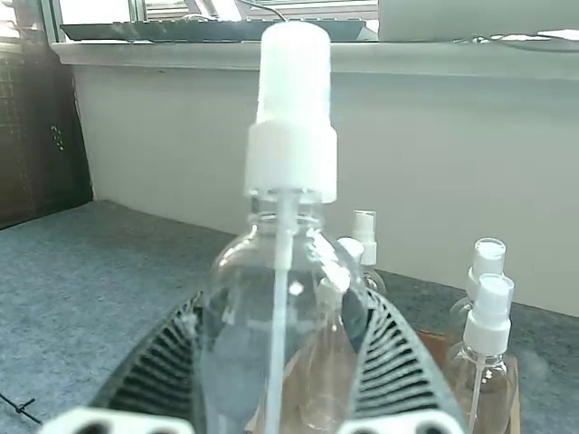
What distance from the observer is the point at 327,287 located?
0.311 feet

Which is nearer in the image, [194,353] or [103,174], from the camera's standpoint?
[194,353]

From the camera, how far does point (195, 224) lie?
0.658 m

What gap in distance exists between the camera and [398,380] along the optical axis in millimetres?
83

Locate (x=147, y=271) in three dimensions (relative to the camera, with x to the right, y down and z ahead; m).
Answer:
(-0.191, 0.068, 0.515)

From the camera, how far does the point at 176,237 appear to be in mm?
612

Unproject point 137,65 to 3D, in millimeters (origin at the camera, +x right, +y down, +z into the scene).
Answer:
(-227, -212, 572)

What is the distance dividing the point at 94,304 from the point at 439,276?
395 millimetres

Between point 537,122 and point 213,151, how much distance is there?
1.331 feet

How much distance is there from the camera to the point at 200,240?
0.601 m

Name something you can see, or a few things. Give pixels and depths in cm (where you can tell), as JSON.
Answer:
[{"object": "white wall", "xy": [163, 144], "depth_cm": 63.1}, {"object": "bottle", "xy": [280, 307], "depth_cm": 9.1}, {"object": "window ledge", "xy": [181, 52]}]

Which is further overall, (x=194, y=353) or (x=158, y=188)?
(x=158, y=188)

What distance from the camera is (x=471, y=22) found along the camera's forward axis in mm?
354

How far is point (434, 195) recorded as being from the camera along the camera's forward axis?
1.520 feet

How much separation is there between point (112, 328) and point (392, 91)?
0.382 m

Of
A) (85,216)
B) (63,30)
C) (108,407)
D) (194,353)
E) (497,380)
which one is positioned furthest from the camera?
(85,216)

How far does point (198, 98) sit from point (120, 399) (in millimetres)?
546

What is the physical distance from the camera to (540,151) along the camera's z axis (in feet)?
1.311
